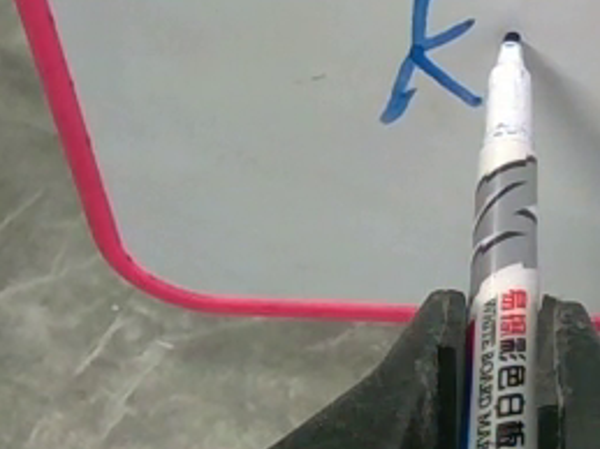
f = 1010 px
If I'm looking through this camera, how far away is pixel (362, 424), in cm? around 10 cm
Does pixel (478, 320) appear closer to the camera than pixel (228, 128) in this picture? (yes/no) yes
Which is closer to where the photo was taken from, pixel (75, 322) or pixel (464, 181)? pixel (464, 181)
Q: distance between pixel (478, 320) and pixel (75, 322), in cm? around 18 cm
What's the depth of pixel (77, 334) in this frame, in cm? around 29 cm
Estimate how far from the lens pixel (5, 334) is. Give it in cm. around 30 cm
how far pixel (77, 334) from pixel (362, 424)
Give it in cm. around 20 cm
